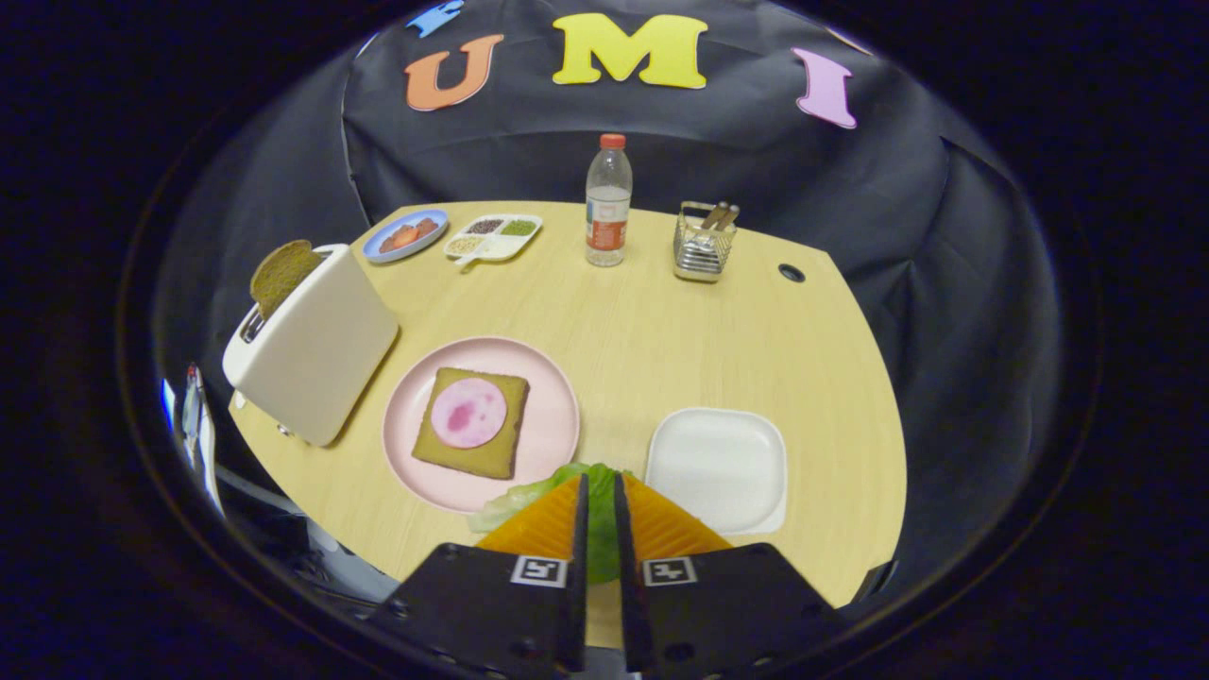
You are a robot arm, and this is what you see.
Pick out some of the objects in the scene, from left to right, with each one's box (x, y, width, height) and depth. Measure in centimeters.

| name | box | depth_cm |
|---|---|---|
| pink round plate | [383, 337, 197, 176] | 27.4 |
| pink ham slice | [431, 378, 76, 71] | 25.0 |
| white divided tray | [444, 213, 98, 52] | 46.1 |
| clear plastic bottle | [586, 134, 47, 132] | 33.0 |
| white square plate | [645, 408, 143, 127] | 25.1 |
| metal wire basket | [673, 201, 64, 81] | 41.8 |

